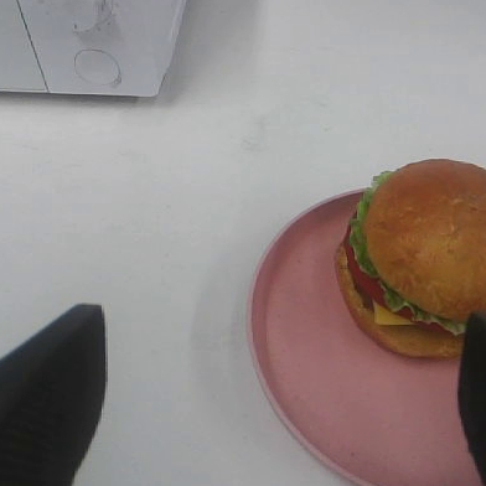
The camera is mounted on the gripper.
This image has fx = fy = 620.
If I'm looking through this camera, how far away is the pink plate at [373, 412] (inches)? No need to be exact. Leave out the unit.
13
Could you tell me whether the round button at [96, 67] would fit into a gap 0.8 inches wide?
Nope.
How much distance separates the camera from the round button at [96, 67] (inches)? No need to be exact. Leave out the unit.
20
